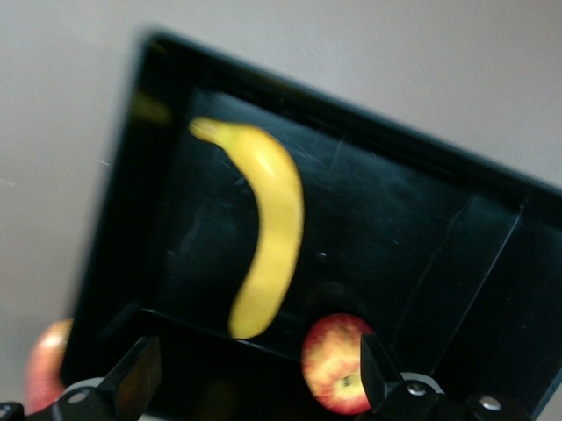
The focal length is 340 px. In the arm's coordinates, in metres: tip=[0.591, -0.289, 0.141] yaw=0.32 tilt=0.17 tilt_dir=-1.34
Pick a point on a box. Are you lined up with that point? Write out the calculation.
Box: at (457, 185)
Going straight down, the gripper lands at: (272, 258)
Error right in the picture: about 0.161 m
Error up in the picture: about 0.049 m
Picture right, in the arm's axes = (cos(yaw), sin(yaw)) = (cos(0.32), sin(0.32)) = (0.949, 0.315)
Picture up, in the arm's axes = (-sin(yaw), cos(yaw)) = (-0.315, 0.949)
Move = error right * picture right + error up * picture up = 0.161 * (0.949, 0.315) + 0.049 * (-0.315, 0.949) = (0.137, 0.097) m
Goal = tip + move = (0.591, -0.289) + (0.137, 0.097) = (0.728, -0.192) m
Length of the move = sqrt(0.137^2 + 0.097^2) = 0.168 m
Lined up (within 0.02 m)? 0.168 >= 0.02, so no
